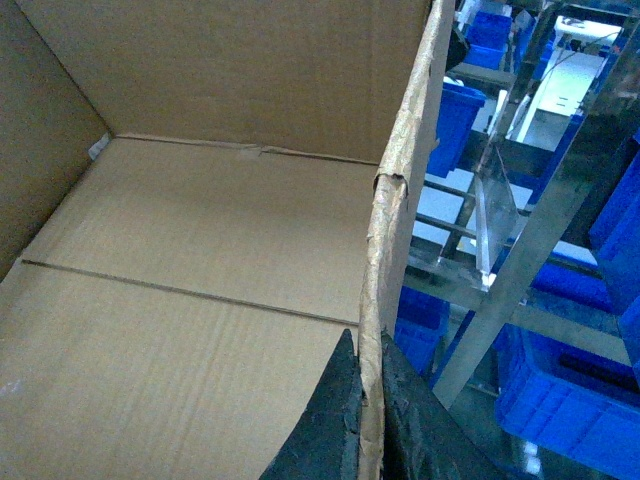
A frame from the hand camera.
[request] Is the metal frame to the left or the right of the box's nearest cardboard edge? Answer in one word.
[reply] Right
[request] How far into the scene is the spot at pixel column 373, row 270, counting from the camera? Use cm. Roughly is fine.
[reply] around 9 centimeters
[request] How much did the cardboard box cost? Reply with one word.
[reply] Unknown
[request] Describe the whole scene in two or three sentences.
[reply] The camera looks down into an open cardboard box that seems to be empty, with one of its edges running close to the lens. To the right of that edge are shiny metal bars and several blue bins or containers. A dark, pointed part, probably the gripper's, shows at the bottom of the view.
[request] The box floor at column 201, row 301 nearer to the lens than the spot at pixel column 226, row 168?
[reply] yes
